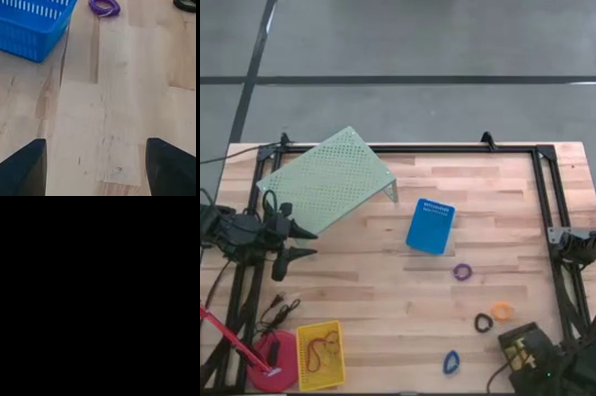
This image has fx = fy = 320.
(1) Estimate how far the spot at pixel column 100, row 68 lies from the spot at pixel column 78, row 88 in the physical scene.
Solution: 1.8 inches
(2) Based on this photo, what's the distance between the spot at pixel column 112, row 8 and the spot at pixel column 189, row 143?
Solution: 10.1 inches
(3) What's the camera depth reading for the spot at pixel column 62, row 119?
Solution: 13.1 inches
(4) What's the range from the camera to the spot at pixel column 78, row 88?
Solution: 14.4 inches
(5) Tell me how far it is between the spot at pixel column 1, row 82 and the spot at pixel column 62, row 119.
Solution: 3.4 inches
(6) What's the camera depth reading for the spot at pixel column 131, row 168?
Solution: 12.0 inches
